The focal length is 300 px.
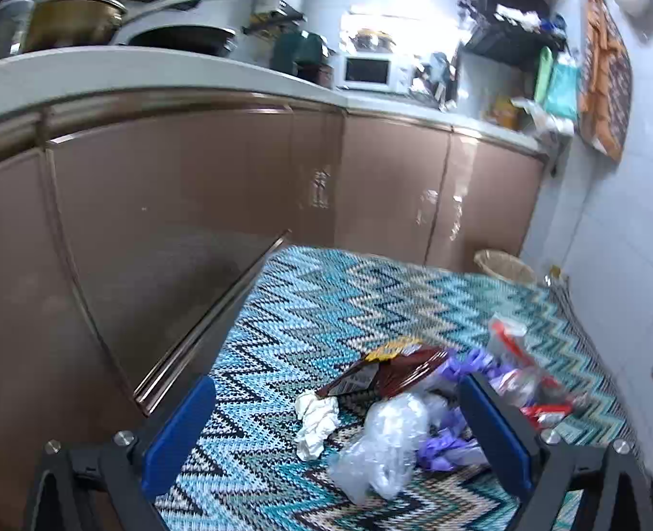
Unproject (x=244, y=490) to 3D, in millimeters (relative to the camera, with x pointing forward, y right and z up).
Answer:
(179, -69, -177)

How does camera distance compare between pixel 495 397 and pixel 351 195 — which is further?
pixel 351 195

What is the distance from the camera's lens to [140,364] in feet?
0.99

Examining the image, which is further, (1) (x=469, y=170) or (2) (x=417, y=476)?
(1) (x=469, y=170)

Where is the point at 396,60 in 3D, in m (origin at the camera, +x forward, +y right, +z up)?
(1.370, 0.387, 1.193)

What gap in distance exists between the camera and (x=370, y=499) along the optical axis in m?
0.18

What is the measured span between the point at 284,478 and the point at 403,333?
0.23 meters

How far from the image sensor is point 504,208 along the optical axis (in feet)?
3.70

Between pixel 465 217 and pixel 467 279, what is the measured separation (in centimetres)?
83.2

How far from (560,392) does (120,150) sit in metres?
0.54

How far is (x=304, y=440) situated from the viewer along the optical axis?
0.21 m

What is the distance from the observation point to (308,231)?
3.200 ft

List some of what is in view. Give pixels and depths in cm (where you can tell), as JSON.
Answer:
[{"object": "brown snack wrapper", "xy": [390, 369], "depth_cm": 22.0}, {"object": "crumpled white tissue", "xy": [315, 421], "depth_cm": 22.1}, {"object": "clear plastic bag", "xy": [381, 446]}, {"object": "zigzag rug", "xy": [293, 517], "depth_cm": 16.3}, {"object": "microwave", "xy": [370, 71], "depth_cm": 145.3}]

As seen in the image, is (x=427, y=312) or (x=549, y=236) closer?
(x=427, y=312)

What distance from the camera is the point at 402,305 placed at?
419mm

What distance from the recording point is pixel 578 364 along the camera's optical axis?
1.014 feet

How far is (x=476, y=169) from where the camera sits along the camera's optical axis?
109.3 centimetres

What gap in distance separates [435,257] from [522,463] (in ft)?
4.43
